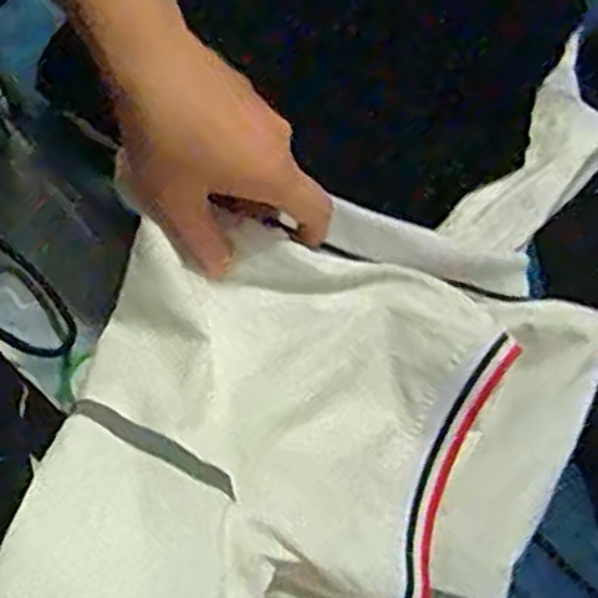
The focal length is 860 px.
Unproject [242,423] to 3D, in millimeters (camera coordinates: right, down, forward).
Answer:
(-29, 61, 424)

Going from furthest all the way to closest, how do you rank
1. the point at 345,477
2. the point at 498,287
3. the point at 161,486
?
the point at 498,287 → the point at 345,477 → the point at 161,486

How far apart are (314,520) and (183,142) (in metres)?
0.188

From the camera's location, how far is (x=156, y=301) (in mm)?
429

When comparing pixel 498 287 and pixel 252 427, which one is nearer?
pixel 252 427

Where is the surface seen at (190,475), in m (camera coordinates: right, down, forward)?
(-0.049, 0.080, 0.387)

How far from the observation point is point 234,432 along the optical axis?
0.420 metres

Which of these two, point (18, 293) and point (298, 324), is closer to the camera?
point (298, 324)

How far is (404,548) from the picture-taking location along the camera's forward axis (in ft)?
1.363

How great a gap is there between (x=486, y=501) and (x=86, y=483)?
198mm

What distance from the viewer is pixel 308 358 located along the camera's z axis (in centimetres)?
44.2

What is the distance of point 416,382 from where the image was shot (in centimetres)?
43.8

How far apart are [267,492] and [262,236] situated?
0.440 feet

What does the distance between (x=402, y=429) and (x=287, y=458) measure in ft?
0.197

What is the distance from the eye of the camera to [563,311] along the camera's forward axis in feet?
1.509

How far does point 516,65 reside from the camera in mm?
514

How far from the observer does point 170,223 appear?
44.1 cm

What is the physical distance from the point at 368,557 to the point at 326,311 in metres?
0.123

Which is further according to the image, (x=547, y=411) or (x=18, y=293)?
(x=18, y=293)

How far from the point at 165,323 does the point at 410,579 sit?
16.9 centimetres

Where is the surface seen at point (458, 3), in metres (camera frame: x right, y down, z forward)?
(0.092, -0.172, 0.519)

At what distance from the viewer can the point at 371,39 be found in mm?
549

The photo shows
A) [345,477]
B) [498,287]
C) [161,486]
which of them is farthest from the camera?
[498,287]
